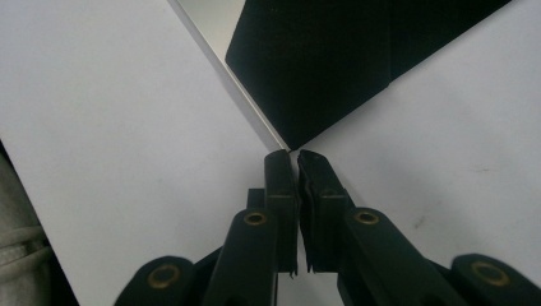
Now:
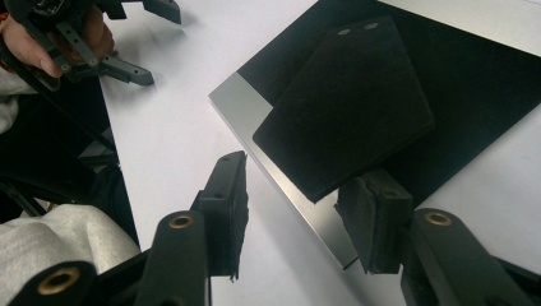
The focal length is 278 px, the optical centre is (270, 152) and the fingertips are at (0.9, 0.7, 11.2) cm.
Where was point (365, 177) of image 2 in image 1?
[372, 38]
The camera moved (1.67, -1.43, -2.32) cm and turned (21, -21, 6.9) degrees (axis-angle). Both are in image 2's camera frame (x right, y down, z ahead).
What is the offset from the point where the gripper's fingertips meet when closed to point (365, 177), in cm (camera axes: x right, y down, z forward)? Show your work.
In image 1: (372, 38)
Lens distortion: small
With the camera's turn undone = (372, 38) rotated by (-21, 21, -6.9) degrees = (483, 115)
Shift in x = 483 - 365 = 118 px
Pixels from centre = 483 - 270 = 213 px
Depth = (focal length * move right - pixels from centre * move ahead) / shift = (278 * 1.67 - 213 * (-2.32)) / 118 = (464.26 - (-494.16)) / 118 = 958.42 / 118 = 8.1 cm
Right of the camera = (x - centre x) * depth / focal length = (365 - 270) * 8.1 / 278 = 2.8 cm
Down from the camera = (y - centre y) * depth / focal length = (177 - 152) * 8.1 / 278 = 0.7 cm
Offset = (right, down, depth) - fingertips = (2.8, 0.7, 8.1) - (0.9, 0.7, 11.2) = (1.9, 0.0, -3.1) cm
Would closing now pinch that exact spot? maybe
